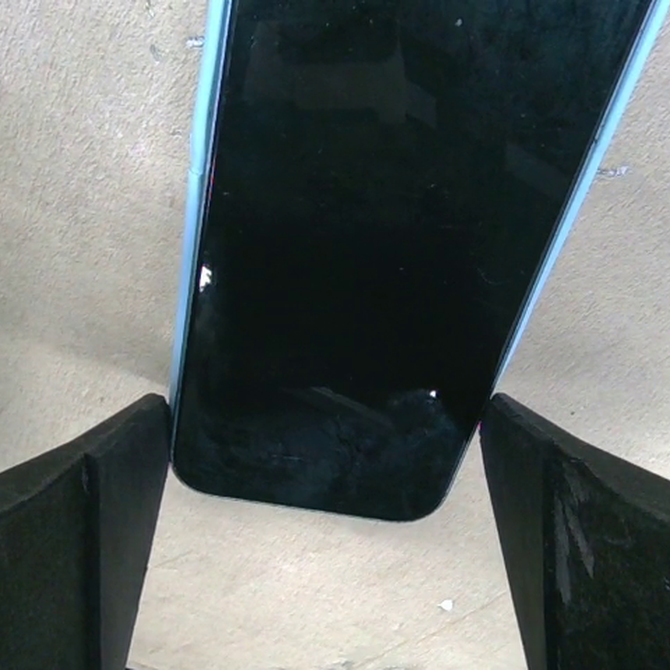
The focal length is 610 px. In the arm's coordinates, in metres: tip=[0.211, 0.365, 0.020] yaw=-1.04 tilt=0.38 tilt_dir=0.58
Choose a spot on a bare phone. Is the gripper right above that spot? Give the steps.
Bare phone: at (405, 119)
Going straight down, the gripper lands at: (325, 406)
Error right in the image ≈ 0.015 m
Error up in the image ≈ 0.069 m
Image right, in the arm's axes = (cos(yaw), sin(yaw)) = (cos(-1.04), sin(-1.04)) = (0.506, -0.862)
Image up, in the arm's axes = (-sin(yaw), cos(yaw)) = (0.862, 0.506)
Move = error right × image right + error up × image up = 0.015 × (0.506, -0.862) + 0.069 × (0.862, 0.506) = (0.067, 0.022) m
New position = tip + move = (0.211, 0.365) + (0.067, 0.022) = (0.278, 0.387) m
Distance to move = √(0.067² + 0.022²) = 0.071 m
Lined up (within 0.02 m)? 0.071 ≥ 0.02, so no
